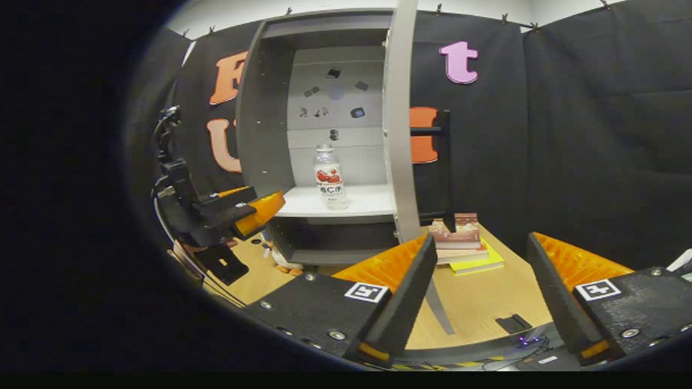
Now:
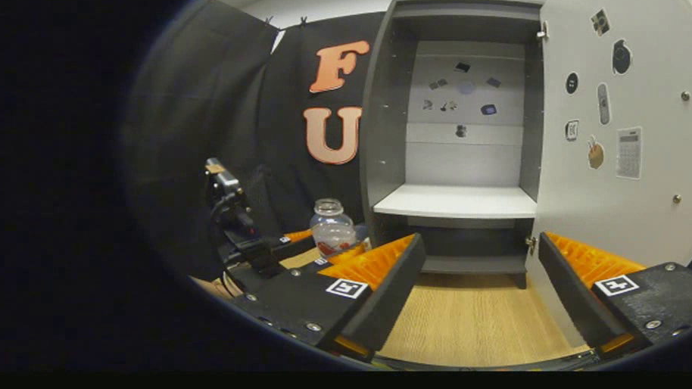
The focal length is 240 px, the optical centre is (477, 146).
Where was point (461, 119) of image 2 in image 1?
[333, 123]
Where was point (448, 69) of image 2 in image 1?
[321, 76]
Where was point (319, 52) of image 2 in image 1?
[218, 63]
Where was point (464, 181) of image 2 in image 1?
[342, 181]
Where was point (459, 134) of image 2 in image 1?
[332, 138]
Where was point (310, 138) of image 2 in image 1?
[215, 149]
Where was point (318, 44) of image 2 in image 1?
[218, 54]
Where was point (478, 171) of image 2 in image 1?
[353, 171]
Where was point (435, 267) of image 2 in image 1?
[328, 263]
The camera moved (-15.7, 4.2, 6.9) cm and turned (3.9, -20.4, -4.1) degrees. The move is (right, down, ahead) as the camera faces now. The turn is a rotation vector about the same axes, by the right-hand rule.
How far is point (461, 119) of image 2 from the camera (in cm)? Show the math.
Match in image 1: (333, 123)
Lens distortion: too large to triangulate
Depth: about 79.4 cm
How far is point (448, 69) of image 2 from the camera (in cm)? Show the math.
Match in image 1: (321, 76)
Lens distortion: too large to triangulate
Depth: about 78.2 cm
